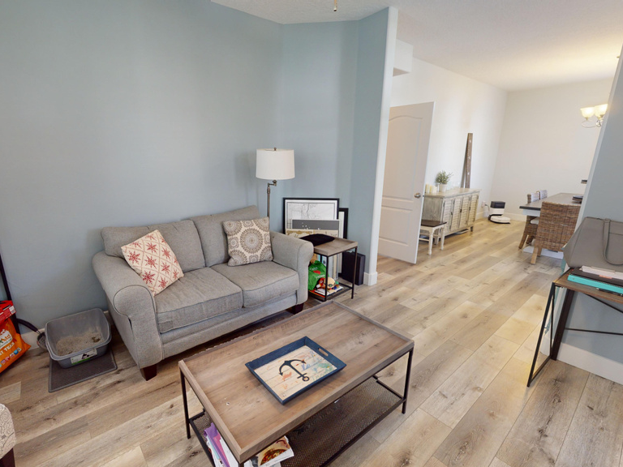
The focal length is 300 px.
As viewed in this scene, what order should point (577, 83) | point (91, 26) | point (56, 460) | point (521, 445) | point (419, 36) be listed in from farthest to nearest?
1. point (577, 83)
2. point (419, 36)
3. point (91, 26)
4. point (521, 445)
5. point (56, 460)

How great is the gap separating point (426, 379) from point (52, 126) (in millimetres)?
3060

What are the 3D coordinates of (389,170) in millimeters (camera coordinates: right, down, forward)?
(1009, -835, 4156)

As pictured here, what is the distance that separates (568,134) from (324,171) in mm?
5568

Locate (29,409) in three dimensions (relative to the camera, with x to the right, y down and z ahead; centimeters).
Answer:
(-162, 101, 159)

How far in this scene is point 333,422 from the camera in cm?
164

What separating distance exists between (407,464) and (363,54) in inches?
129

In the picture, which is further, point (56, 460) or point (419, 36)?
point (419, 36)

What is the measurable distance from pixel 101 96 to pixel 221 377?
85.6 inches

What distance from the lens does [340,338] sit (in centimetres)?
169

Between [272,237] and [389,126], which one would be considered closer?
[272,237]

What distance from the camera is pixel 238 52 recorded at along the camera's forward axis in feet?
9.15

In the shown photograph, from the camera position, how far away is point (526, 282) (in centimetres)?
373

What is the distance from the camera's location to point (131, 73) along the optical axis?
2.22m

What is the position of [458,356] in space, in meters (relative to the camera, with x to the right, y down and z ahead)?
(1.05, 0.90, 2.33)

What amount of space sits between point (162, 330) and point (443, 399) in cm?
178

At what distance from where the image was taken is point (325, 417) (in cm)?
168

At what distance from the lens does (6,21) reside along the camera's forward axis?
1698 mm

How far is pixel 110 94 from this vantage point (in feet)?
7.05

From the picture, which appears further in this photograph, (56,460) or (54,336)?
(54,336)

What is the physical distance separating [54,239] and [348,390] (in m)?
2.26

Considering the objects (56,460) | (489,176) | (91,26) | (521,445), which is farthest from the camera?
(489,176)

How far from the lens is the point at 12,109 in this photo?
179cm
